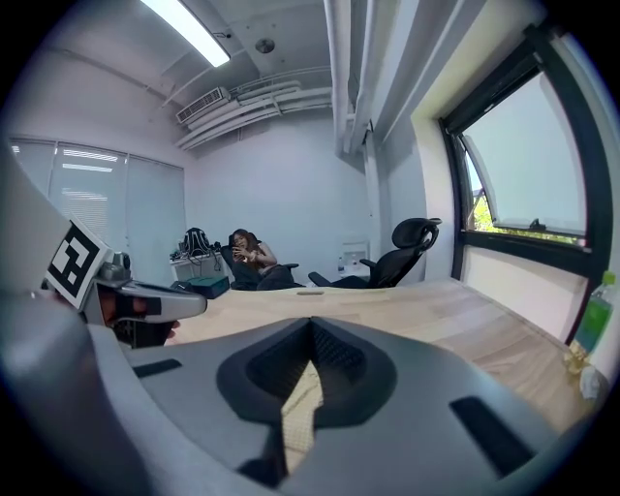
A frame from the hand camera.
Operator: What's the range from the camera to the surface at column 323, row 221? Report lengths in metres.
Robot: Approx. 1.94 m.
Operator: does the camera sit more than 1 m from the surface at column 325, row 220
(Y/N)
Robot: Y.
Operator: Depth estimate for the surface at column 194, row 217, please. Report lengths in metres.
Robot: Approx. 2.24 m.
Operator: Depth estimate for the surface at column 267, row 220, please. Report lengths in metres.
Robot: Approx. 2.05 m.
Operator: Which of the surface at column 359, row 182 or the surface at column 391, row 298 is the shorter distance from the camera?
Robot: The surface at column 391, row 298.
Operator: How far away does the surface at column 377, row 323 sit from the point where this was shot? Report lengths in metres.
Robot: Approx. 0.36 m.
